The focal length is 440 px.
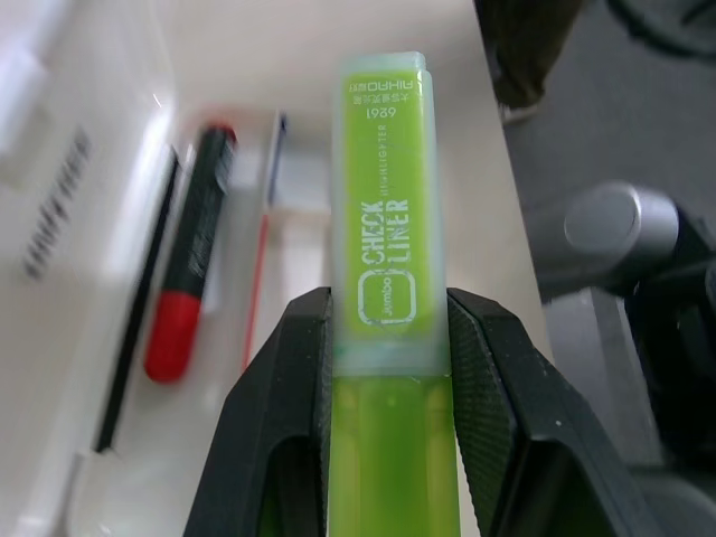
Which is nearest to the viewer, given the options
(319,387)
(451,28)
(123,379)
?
(319,387)

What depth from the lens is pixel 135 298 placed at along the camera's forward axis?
0.193 m

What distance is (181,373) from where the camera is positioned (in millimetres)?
179

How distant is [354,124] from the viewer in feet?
0.324

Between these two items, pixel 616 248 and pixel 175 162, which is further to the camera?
pixel 616 248

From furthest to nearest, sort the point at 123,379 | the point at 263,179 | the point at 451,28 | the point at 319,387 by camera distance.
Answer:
the point at 451,28
the point at 263,179
the point at 123,379
the point at 319,387

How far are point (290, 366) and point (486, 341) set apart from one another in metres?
0.031

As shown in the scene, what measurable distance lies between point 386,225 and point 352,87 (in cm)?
3.5

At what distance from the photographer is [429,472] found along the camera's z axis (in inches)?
3.24

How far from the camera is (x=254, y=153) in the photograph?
0.754 ft

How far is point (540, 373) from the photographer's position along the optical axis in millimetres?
63

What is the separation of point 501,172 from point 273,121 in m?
0.131

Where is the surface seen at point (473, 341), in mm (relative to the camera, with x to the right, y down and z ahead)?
(19, 12, 72)

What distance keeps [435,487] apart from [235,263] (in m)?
0.147

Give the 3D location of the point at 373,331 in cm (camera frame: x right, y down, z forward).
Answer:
(0.3, 1.2, 8.7)

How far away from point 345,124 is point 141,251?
0.469 ft

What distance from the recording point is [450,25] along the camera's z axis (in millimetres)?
304

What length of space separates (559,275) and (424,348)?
0.370 meters

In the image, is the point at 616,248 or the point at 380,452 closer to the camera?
the point at 380,452

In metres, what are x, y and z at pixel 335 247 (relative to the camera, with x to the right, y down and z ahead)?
(-0.005, -0.005, 0.095)

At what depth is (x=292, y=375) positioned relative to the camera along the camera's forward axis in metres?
0.065

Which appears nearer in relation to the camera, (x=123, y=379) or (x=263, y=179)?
(x=123, y=379)

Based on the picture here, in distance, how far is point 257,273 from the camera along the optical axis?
0.201 metres
